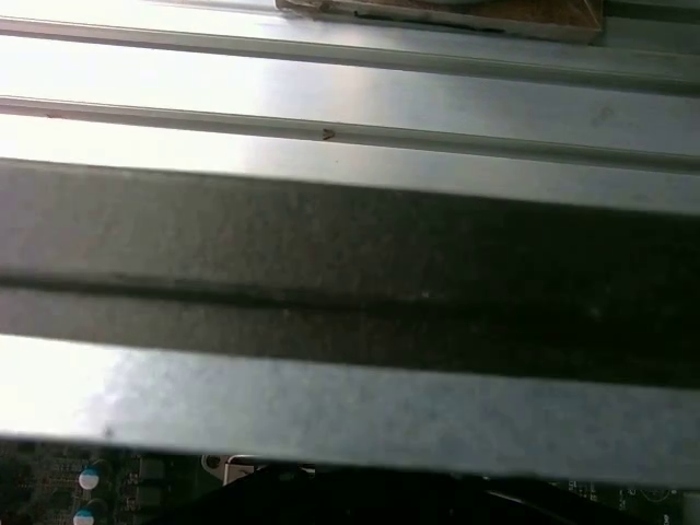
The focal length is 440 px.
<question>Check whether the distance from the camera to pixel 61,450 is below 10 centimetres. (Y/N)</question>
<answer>N</answer>
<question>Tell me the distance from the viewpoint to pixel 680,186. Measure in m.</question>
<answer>0.209 metres</answer>
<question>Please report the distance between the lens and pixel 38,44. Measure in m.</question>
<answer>0.211 metres</answer>
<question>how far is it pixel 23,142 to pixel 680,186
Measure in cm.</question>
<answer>31.8 centimetres</answer>
